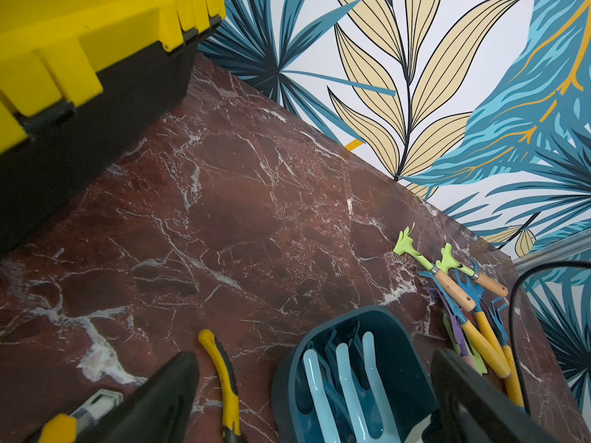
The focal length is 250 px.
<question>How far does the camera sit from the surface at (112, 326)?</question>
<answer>21.7 centimeters</answer>
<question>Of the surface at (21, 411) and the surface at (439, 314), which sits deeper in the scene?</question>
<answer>the surface at (439, 314)</answer>
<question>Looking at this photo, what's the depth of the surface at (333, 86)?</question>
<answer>46.9 centimeters</answer>
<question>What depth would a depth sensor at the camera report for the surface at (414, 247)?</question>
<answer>49.7 centimeters</answer>
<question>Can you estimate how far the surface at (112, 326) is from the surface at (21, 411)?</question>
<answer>6.0 centimeters</answer>
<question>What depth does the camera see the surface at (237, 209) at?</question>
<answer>33.3 centimeters</answer>
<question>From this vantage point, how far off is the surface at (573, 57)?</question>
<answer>37.7 centimeters</answer>
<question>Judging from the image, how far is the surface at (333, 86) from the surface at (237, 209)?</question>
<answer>30.2 centimeters</answer>
